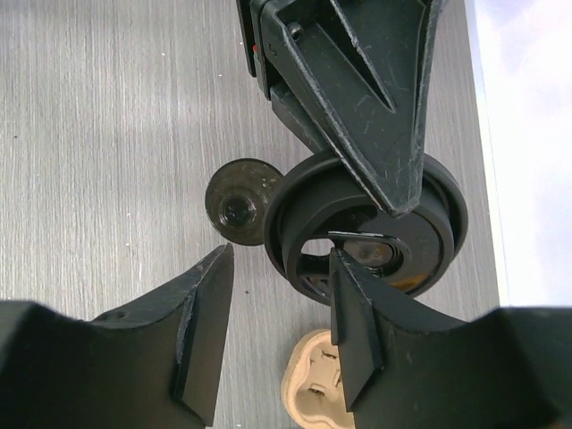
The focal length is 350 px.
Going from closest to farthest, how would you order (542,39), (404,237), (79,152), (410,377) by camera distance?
(410,377) < (404,237) < (79,152) < (542,39)

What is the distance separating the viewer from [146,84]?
425 millimetres

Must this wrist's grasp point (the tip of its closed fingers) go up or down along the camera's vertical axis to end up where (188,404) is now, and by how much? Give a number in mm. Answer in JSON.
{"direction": "down", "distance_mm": 28}

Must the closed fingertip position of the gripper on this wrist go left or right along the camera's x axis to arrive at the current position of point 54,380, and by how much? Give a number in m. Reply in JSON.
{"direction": "left", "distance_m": 0.025}

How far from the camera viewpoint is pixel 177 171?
1.392 ft

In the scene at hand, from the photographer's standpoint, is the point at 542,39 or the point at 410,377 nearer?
the point at 410,377

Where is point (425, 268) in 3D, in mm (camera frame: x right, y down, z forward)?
(59, 23, 149)

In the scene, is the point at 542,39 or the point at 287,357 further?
the point at 542,39

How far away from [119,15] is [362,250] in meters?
0.45

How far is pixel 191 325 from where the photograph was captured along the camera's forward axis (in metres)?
0.09

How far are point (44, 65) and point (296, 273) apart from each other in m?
0.42

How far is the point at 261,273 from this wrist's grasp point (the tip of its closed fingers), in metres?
0.30

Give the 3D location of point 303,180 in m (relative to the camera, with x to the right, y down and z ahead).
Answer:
(0.006, -0.013, 0.136)

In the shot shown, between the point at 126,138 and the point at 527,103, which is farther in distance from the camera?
the point at 527,103

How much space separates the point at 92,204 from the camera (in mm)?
394

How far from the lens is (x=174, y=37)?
441 millimetres

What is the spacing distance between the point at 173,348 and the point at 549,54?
2.075 ft

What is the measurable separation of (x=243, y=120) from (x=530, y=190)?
442 mm

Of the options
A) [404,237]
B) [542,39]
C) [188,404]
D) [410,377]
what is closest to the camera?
[410,377]

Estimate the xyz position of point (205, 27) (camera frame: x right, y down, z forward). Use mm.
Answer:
(-108, -244, 454)

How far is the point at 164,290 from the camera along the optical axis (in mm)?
95

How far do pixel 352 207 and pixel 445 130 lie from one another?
487mm

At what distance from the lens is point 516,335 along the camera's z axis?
35 millimetres

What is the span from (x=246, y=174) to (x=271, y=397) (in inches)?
10.71

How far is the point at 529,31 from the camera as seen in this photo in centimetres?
51.9

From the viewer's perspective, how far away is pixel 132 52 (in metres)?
0.42

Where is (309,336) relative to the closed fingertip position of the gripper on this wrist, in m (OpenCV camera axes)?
(0.028, 0.119, 0.243)
